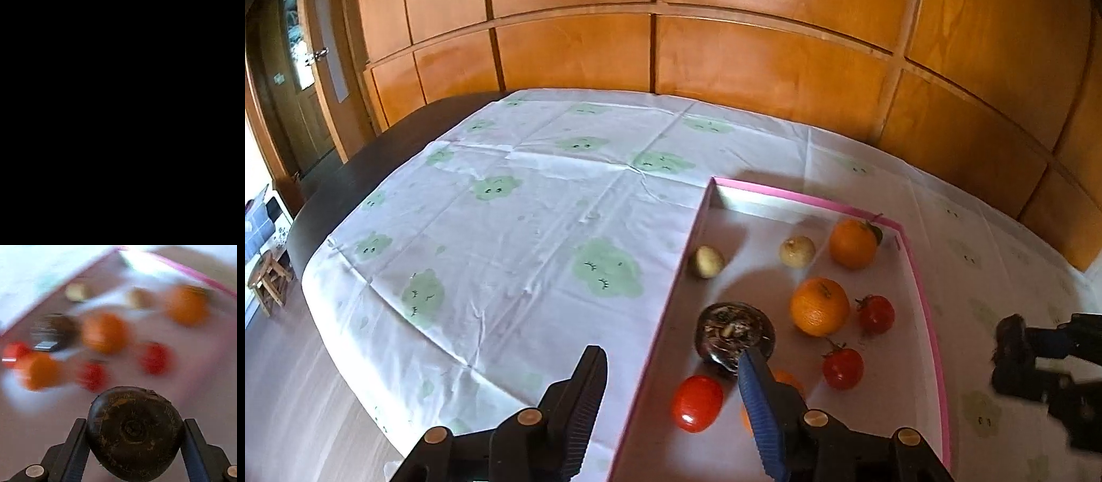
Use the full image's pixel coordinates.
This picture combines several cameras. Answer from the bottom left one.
Planning a pinch grasp on the dark fruit at pixel (134, 433): how wide is it? A rough figure will do. Answer: ~5 cm
Can you tell how far the dark fruit at pixel (134, 433) is from the camera? A rough figure will do. Answer: ~10 cm
